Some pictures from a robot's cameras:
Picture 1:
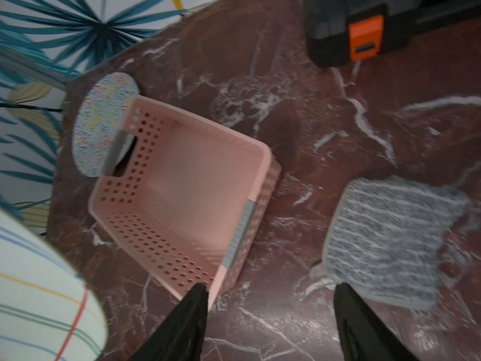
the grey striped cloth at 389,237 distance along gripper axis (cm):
10.3
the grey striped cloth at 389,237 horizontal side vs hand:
right
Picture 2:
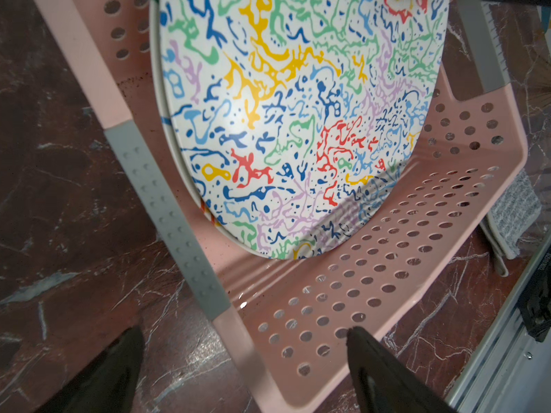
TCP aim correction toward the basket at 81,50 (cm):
left by 5.7 and up by 9.7
